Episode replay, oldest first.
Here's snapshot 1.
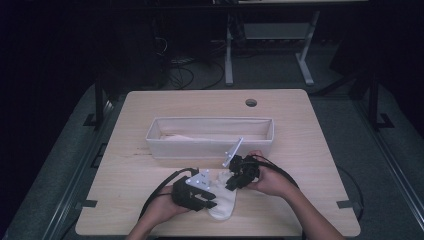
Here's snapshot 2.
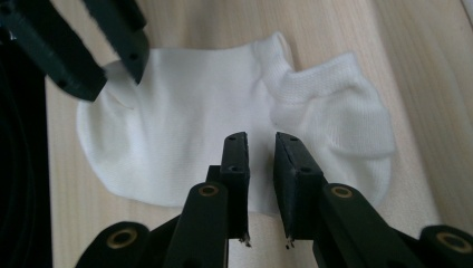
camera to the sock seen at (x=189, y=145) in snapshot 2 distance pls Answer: 5.3 inches
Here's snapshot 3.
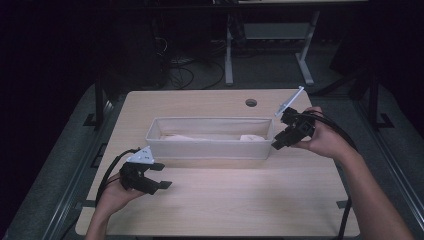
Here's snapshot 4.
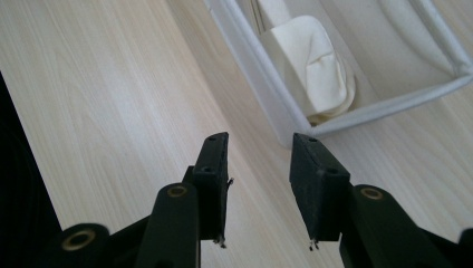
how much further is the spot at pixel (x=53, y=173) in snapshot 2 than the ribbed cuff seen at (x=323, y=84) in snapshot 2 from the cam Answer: 1.3 inches
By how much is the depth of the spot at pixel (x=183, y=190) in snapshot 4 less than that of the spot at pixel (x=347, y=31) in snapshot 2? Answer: 2.2 inches
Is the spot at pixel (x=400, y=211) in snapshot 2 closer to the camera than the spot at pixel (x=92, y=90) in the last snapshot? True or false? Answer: true
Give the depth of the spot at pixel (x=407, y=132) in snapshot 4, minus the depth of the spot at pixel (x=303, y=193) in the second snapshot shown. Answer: 6.3 inches
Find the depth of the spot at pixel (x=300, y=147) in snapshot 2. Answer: 3.2 inches
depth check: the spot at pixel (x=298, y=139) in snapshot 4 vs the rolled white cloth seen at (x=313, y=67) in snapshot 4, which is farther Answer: the rolled white cloth seen at (x=313, y=67) in snapshot 4
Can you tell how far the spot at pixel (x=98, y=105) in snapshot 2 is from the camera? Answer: 5.7 inches
